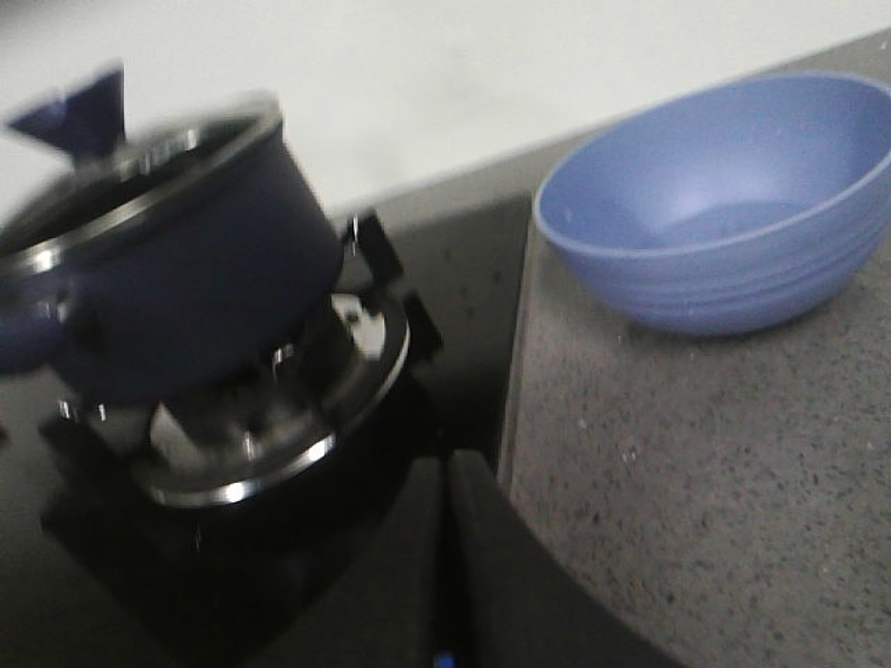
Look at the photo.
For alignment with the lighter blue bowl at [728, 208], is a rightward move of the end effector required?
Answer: Yes.
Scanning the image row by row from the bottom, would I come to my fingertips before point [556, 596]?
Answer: No.
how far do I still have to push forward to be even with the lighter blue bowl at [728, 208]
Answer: I'd say 25 cm.
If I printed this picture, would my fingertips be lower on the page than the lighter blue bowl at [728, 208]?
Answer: Yes.
